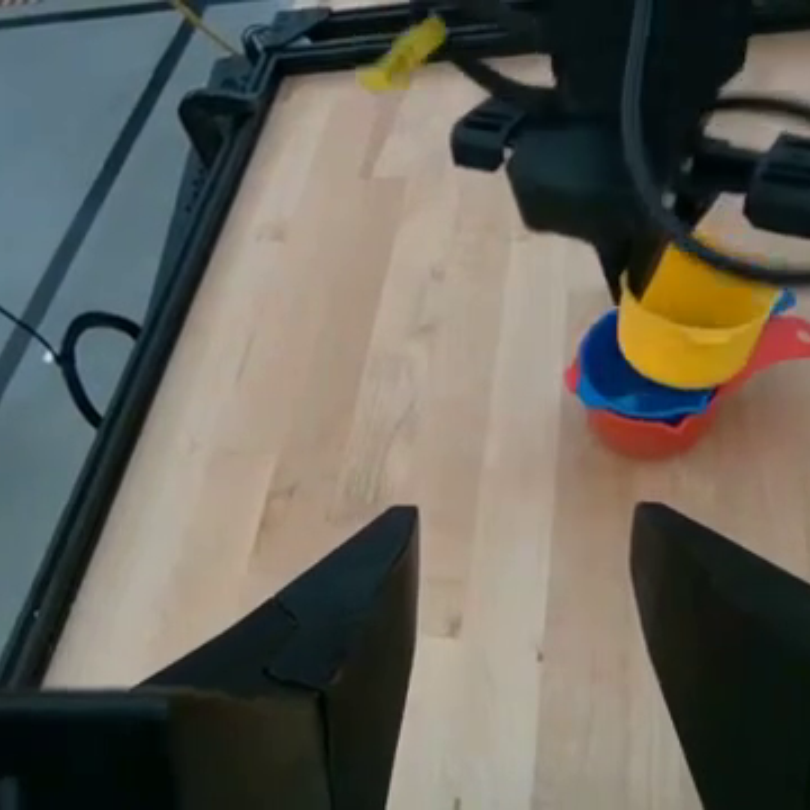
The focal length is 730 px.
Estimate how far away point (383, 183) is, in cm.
62.1
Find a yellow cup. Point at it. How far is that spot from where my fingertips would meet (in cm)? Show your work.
Where the fingertips would meet: pixel (536, 539), depth ≈ 11.0 cm
Yellow cup: pixel (691, 329), depth ≈ 35.1 cm
Ahead = object depth - fingertip depth = 35.1 - 11.0 = 24.1 cm
Right of the fingertips ≈ 9.7 cm
Down from the fingertips ≈ -5.9 cm
Distance = √(ahead² + right² + down²) = √(24.1² + 9.7² + (-5.9)²) = 26.6 cm
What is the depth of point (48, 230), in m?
2.147
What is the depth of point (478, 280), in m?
0.545
